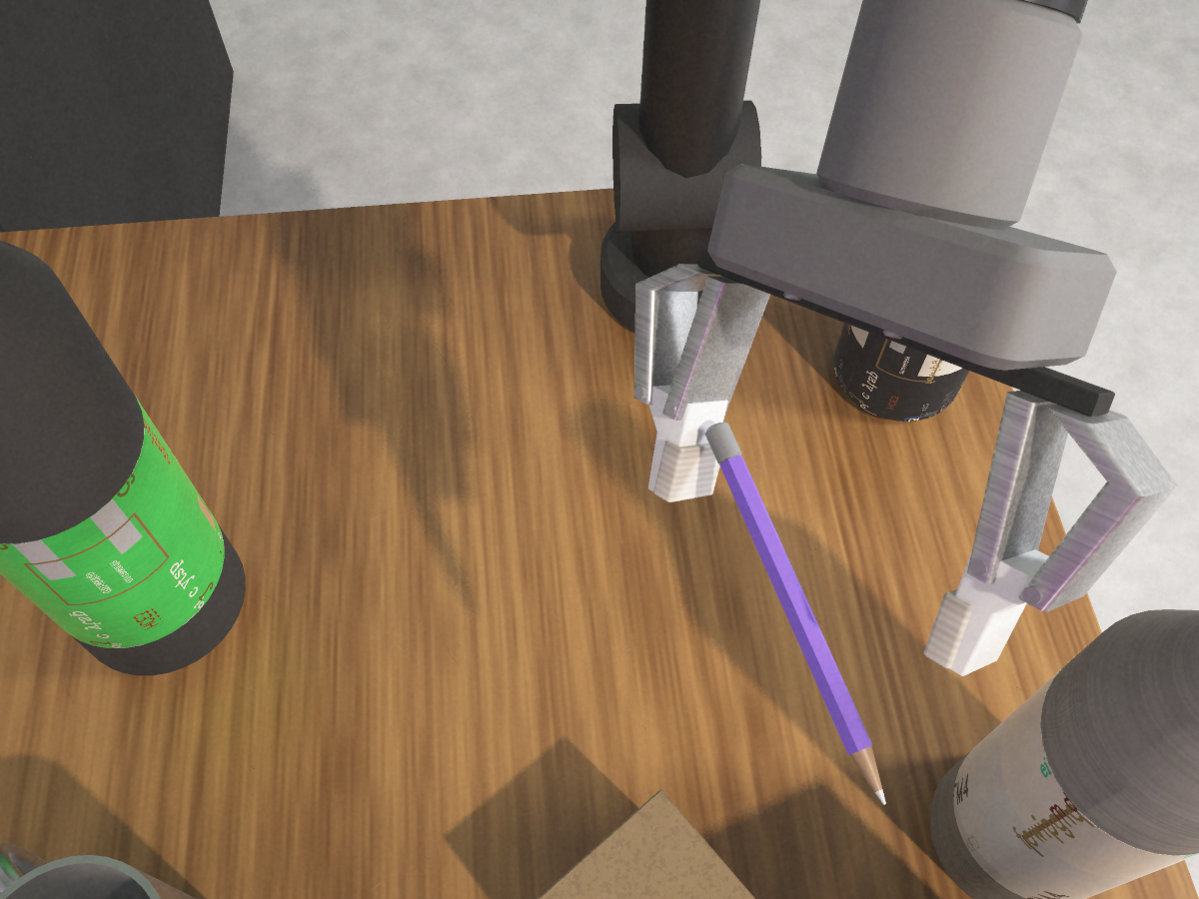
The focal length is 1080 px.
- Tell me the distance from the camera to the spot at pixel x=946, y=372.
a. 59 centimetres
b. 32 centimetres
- a. 59 centimetres
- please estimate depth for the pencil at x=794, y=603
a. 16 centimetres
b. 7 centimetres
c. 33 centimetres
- c. 33 centimetres
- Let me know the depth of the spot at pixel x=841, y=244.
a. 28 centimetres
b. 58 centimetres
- a. 28 centimetres
